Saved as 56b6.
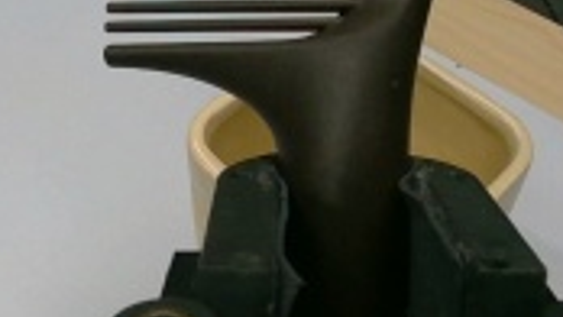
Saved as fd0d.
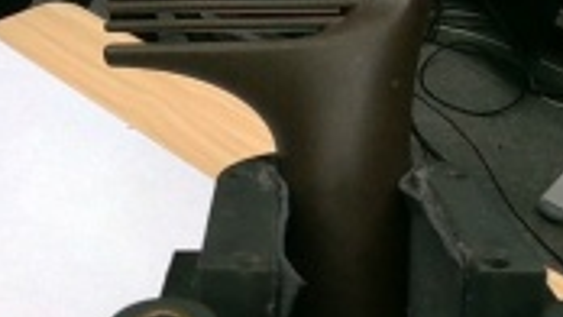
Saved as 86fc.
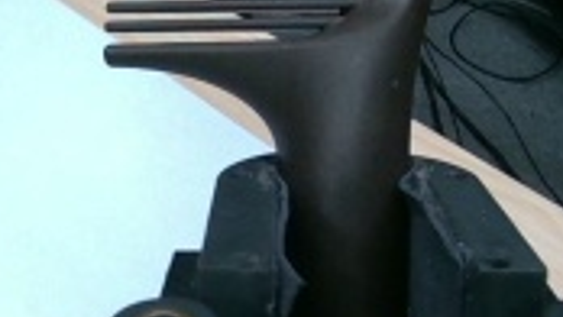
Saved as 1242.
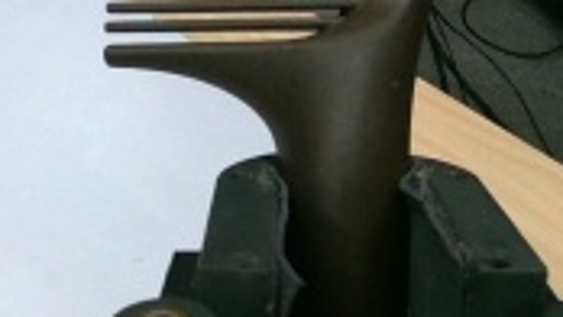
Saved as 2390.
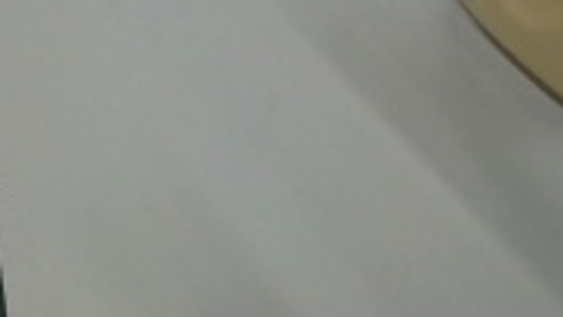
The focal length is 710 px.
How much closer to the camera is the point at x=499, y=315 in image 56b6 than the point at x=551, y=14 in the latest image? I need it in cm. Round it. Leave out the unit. 14
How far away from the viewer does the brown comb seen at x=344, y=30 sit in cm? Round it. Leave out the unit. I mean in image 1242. 8
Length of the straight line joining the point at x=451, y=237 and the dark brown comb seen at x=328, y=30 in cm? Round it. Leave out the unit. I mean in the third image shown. 3
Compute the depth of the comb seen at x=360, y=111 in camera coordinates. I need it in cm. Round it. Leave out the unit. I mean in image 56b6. 8
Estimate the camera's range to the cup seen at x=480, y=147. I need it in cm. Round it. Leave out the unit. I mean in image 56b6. 22
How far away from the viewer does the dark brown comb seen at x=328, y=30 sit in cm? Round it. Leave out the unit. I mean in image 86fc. 8
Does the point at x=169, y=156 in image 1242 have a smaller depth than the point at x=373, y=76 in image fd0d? no
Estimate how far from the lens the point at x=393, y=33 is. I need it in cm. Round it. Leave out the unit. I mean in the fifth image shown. 25
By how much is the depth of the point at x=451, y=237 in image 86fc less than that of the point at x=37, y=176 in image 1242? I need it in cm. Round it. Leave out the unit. 22
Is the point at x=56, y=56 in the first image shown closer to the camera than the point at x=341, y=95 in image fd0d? no
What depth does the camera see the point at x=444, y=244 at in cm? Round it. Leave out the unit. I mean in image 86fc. 8
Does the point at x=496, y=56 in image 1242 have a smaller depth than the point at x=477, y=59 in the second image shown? yes
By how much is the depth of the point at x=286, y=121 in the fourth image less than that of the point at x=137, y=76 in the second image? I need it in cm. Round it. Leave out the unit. 43
